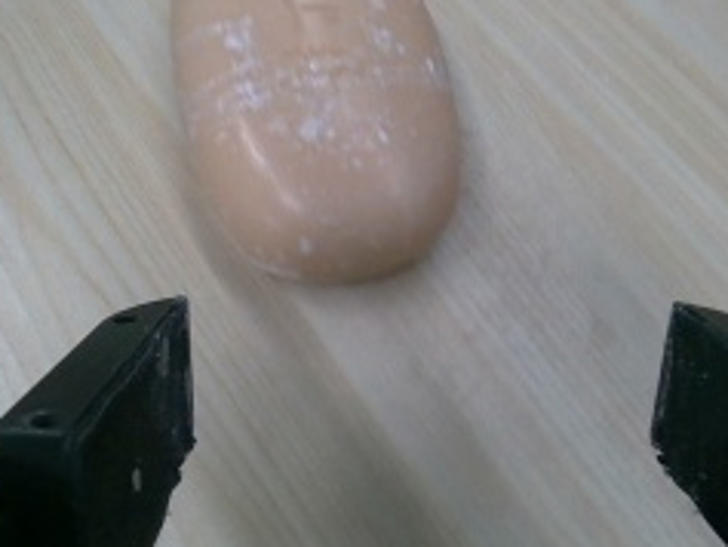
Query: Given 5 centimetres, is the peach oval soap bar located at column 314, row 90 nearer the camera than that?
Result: No
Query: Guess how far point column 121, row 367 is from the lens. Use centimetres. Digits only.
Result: 7.5
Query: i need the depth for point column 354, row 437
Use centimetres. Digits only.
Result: 14.3
